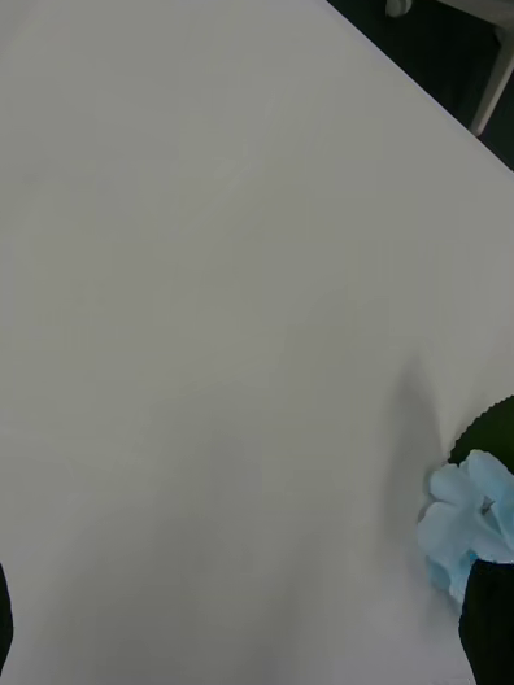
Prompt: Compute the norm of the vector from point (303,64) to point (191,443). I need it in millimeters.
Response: 225

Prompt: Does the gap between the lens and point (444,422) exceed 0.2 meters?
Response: yes

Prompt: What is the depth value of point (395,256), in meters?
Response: 0.317

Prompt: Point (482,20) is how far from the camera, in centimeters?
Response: 139.9

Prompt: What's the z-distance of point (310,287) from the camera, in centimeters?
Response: 28.9

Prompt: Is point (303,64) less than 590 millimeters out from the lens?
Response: yes

